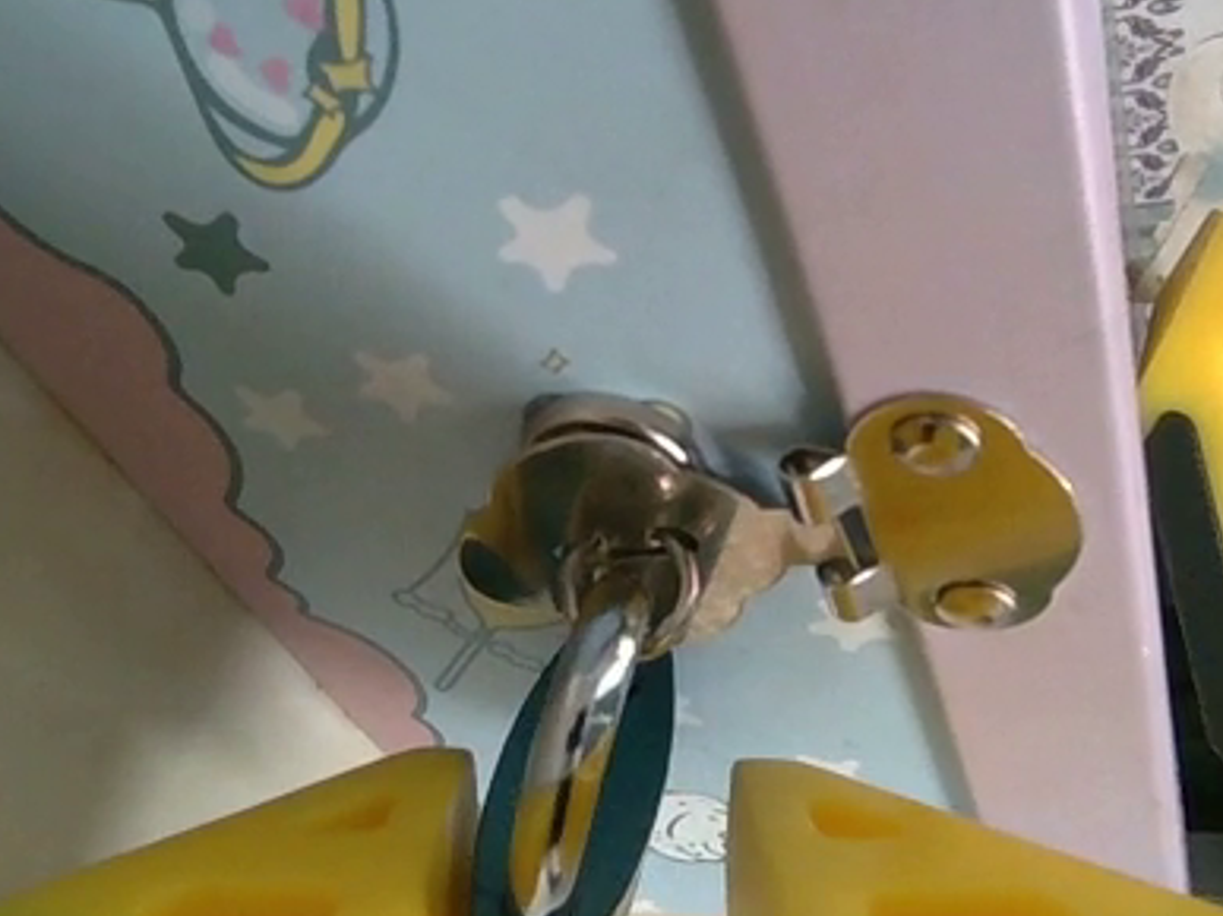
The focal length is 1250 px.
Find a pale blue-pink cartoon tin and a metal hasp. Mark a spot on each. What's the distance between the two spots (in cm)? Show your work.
Pale blue-pink cartoon tin: at (396, 1), depth ~ 6.0 cm
Metal hasp: at (949, 510), depth ~ 7.2 cm
Gap in the image plane ~ 4.0 cm
Depth gap = 7.2 - 6.0 = 1.2 cm
Straight-line distance = sqrt(gap in the image plane**2 + depth gap**2) = sqrt(4.0**2 + 1.2**2) = 4.2 cm
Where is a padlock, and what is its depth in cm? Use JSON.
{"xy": [529, 904], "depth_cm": 7.9}
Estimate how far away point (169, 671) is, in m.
0.10
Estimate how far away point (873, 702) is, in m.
0.09
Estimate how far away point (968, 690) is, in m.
0.09
